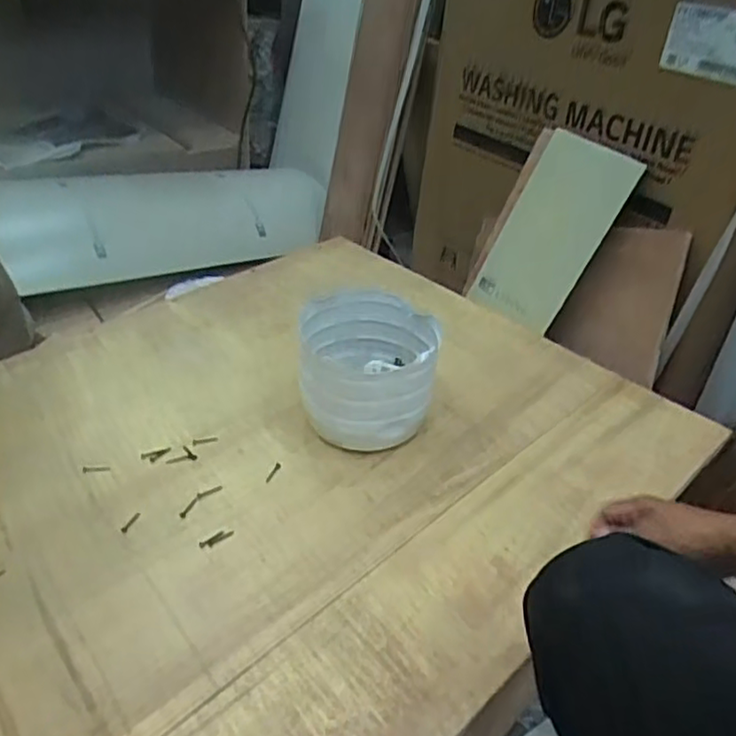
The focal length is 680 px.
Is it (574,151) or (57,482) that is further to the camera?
(574,151)

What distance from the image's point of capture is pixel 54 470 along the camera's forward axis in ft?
2.654

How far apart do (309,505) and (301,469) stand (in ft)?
0.184

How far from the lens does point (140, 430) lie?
33.81 inches

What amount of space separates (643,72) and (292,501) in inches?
26.99

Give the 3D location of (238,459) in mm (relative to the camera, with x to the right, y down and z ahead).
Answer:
(-157, 112, 827)

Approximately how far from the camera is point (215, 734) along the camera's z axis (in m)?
0.566

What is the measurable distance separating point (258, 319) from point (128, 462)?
34.0 cm

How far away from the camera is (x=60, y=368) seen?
0.965 m

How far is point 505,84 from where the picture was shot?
1064mm

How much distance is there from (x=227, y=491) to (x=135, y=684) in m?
0.235

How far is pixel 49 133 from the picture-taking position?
6.712 feet

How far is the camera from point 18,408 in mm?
891

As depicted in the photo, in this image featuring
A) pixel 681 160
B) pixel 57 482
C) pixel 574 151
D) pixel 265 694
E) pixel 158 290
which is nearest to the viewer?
pixel 265 694

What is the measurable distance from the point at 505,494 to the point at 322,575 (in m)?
0.234

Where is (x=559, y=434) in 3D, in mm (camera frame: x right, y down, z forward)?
(248, 86, 881)

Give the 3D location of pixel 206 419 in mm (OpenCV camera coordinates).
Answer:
(-212, 68, 887)

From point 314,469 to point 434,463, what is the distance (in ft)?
0.483

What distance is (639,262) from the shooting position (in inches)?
38.07

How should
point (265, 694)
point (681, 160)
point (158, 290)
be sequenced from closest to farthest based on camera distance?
1. point (265, 694)
2. point (681, 160)
3. point (158, 290)

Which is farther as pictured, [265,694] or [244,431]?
[244,431]

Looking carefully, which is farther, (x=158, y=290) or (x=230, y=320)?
(x=158, y=290)

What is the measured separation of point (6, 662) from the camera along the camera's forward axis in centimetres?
60.5
